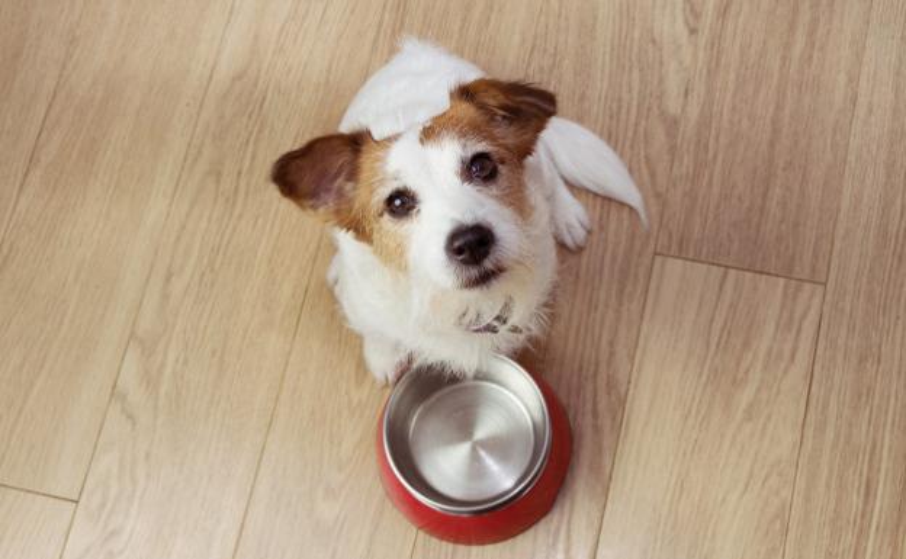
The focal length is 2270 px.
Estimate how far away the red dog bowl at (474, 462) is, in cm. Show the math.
Opposite edges: (376, 448), (572, 448)
True size ≈ 19.2 cm
Size in the image = 572 - 376 = 196 px
Distance = focal length * true size / size in the image = 2270 * 19.2 / 196 = 222.4 cm
